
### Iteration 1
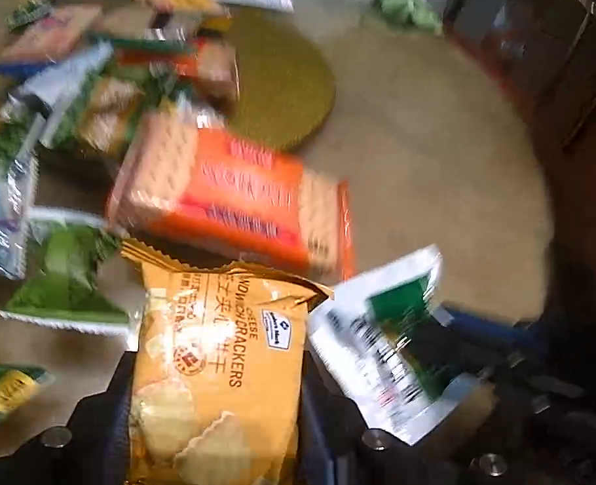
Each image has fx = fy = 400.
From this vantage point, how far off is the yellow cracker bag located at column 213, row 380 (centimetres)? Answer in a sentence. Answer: The z-distance from the camera to the yellow cracker bag located at column 213, row 380 is 9.4cm.
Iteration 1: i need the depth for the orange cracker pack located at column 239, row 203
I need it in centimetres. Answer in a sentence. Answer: The estimated depth of the orange cracker pack located at column 239, row 203 from the camera is 17.9cm.
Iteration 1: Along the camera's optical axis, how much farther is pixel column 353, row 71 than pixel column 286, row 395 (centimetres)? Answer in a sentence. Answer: The distance from the camera to pixel column 353, row 71 minus the distance to pixel column 286, row 395 comes out to 31.6cm.

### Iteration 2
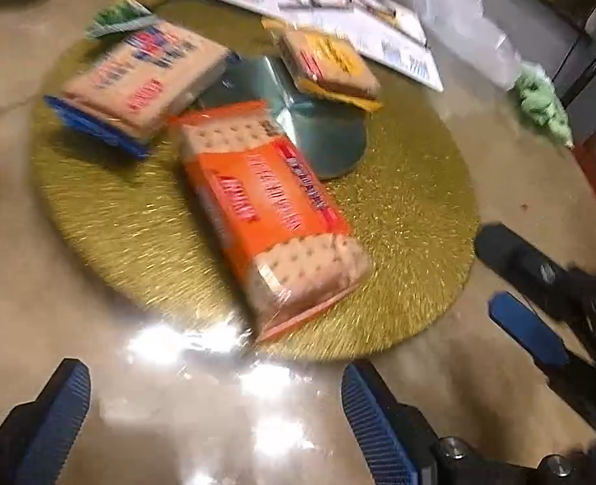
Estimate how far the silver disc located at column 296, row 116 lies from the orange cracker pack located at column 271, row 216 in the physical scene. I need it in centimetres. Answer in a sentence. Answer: The Euclidean distance from the orange cracker pack located at column 271, row 216 to the silver disc located at column 296, row 116 measures 11.1cm.

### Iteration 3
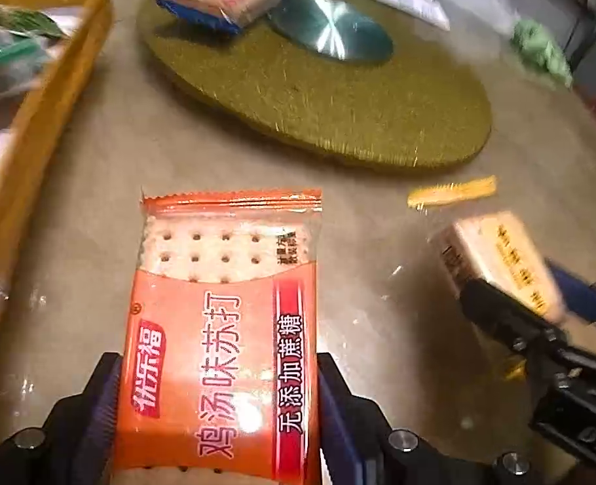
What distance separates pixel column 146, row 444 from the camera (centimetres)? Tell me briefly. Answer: The camera is separated from pixel column 146, row 444 by 8.7cm.
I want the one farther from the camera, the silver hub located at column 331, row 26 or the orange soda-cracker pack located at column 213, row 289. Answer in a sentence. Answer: Of the silver hub located at column 331, row 26 and the orange soda-cracker pack located at column 213, row 289, the one with the larger depth is the silver hub.

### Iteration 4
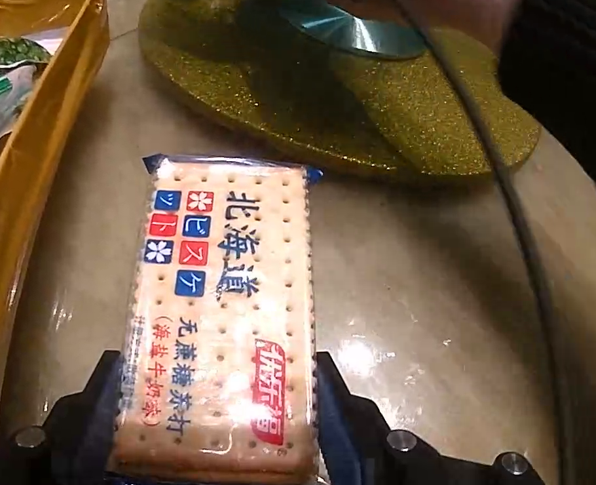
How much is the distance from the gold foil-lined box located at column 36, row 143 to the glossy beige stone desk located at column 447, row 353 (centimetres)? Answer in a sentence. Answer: Between the gold foil-lined box located at column 36, row 143 and the glossy beige stone desk located at column 447, row 353, the distance is 19.2cm.
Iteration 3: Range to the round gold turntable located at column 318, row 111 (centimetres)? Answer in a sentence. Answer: The round gold turntable located at column 318, row 111 sits 25.3cm from the camera.
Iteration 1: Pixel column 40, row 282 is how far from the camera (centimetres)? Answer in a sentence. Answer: Pixel column 40, row 282 has a depth from the camera of 13.4cm.
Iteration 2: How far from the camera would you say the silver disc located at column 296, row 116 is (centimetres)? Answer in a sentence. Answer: The distance between the camera and the silver disc located at column 296, row 116 comes out to 26.4cm.
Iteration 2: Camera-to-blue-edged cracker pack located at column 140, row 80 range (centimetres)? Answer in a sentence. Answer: Seen from the camera, the blue-edged cracker pack located at column 140, row 80 lies at a depth of 19.7cm.
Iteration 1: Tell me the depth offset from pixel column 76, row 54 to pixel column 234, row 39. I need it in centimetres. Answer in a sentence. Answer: Pixel column 234, row 39 sits deeper in the scene than pixel column 76, row 54, by 12.5cm.
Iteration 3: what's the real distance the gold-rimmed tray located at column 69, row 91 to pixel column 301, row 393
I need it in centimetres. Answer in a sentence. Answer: Measured point to point, the gold-rimmed tray located at column 69, row 91 and pixel column 301, row 393 are 17.1cm apart.
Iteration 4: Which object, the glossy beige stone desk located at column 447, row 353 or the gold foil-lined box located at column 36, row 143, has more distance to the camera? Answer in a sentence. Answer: Measured from the camera, the farther of the glossy beige stone desk located at column 447, row 353 and the gold foil-lined box located at column 36, row 143 is the glossy beige stone desk.
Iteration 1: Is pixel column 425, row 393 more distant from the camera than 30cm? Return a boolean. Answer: false
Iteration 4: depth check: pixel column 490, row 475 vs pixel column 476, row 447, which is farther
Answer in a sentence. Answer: Of pixel column 490, row 475 and pixel column 476, row 447, the camera is farther from pixel column 476, row 447.
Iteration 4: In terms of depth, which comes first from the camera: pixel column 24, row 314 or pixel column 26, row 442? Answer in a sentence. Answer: Of pixel column 24, row 314 and pixel column 26, row 442, the camera is closer to pixel column 26, row 442.
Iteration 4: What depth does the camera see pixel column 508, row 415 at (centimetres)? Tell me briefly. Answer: From the lens, pixel column 508, row 415 is about 16.0cm away.
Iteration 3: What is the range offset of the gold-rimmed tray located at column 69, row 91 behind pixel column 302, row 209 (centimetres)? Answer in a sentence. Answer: The extra depth of the gold-rimmed tray located at column 69, row 91 over pixel column 302, row 209 is 2.8cm.
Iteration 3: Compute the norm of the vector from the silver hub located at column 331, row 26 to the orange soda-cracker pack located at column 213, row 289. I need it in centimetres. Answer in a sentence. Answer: The real-world distance between the silver hub located at column 331, row 26 and the orange soda-cracker pack located at column 213, row 289 is approximately 29.8cm.
